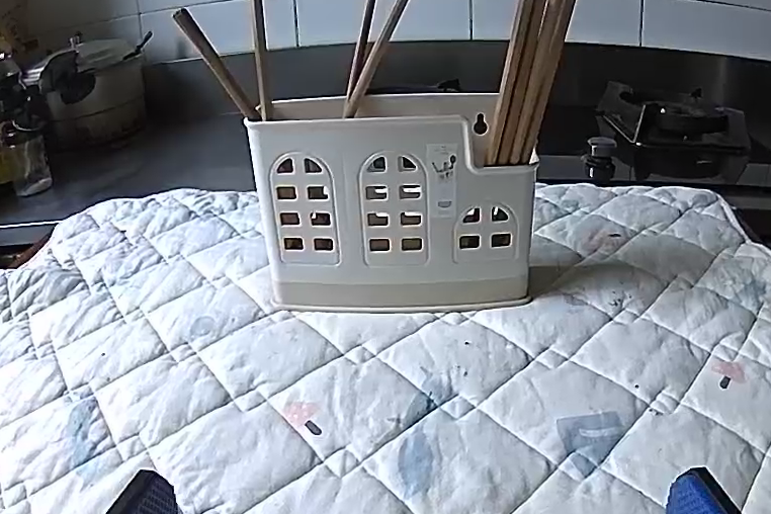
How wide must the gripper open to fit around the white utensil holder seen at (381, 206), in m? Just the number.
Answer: 0.188
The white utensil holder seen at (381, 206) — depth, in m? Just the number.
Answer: 0.413
